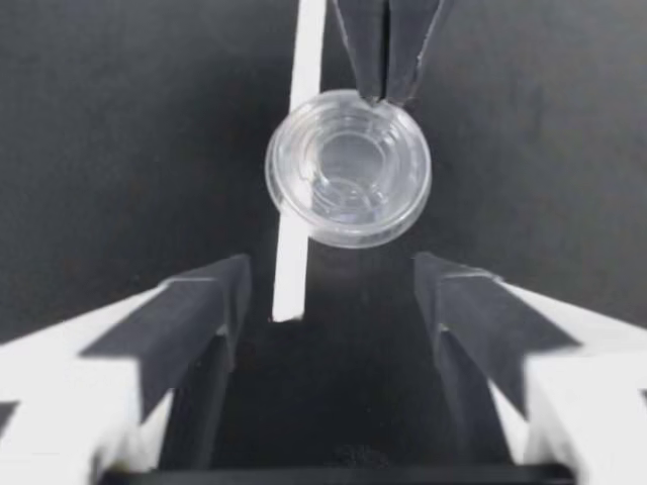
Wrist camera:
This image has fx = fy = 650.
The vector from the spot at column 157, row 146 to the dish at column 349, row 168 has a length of 0.068 m.
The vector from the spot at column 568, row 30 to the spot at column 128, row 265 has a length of 0.173 m.
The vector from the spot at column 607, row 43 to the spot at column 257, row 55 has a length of 0.126 m.
